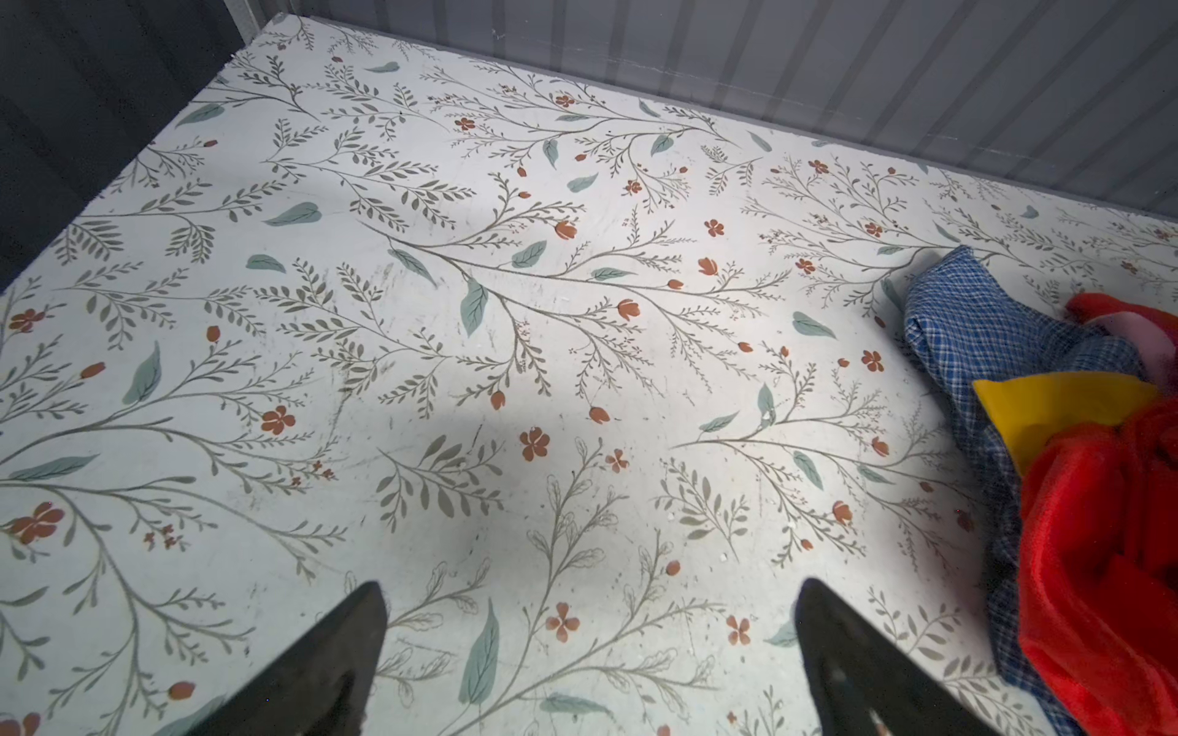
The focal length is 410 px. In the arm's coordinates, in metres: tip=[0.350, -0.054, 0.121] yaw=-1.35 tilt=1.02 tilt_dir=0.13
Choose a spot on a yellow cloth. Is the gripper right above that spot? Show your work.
Yellow cloth: at (1040, 405)
Going straight down, the gripper lands at: (552, 622)
Gap right in the image ≈ 0.257 m
Gap up in the image ≈ 0.092 m
Image right, in the arm's axes = (cos(yaw), sin(yaw)) = (cos(-1.35), sin(-1.35)) = (0.219, -0.976)
Image up, in the arm's axes = (-sin(yaw), cos(yaw)) = (0.976, 0.219)
Move = gap right · image right + gap up · image up = 0.257 · (0.219, -0.976) + 0.092 · (0.976, 0.219) = (0.146, -0.231) m
Target = tip + move = (0.350, -0.054) + (0.146, -0.231) = (0.496, -0.285) m
Length of the move = √(0.146² + (-0.231)²) = 0.273 m
Lined up (within 0.02 m)? 0.273 ≥ 0.02, so no
